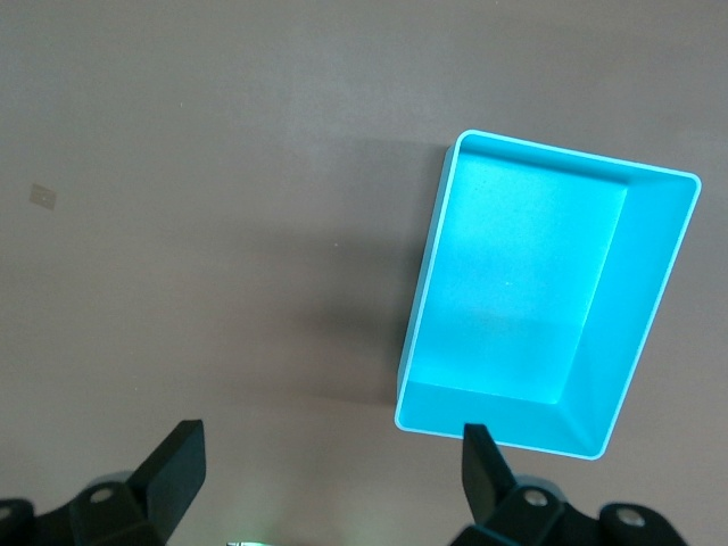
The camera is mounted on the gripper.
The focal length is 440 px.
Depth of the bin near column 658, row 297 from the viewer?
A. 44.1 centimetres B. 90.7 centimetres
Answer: A
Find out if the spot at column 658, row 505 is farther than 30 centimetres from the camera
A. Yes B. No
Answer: A
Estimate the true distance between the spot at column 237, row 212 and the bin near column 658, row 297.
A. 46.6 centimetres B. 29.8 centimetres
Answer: A
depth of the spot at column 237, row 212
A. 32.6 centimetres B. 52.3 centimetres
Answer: B
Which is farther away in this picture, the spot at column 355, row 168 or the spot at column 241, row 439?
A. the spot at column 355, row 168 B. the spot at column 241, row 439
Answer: B
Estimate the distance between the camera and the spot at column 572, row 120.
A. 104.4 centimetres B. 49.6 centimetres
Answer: B
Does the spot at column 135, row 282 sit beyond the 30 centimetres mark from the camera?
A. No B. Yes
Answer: B
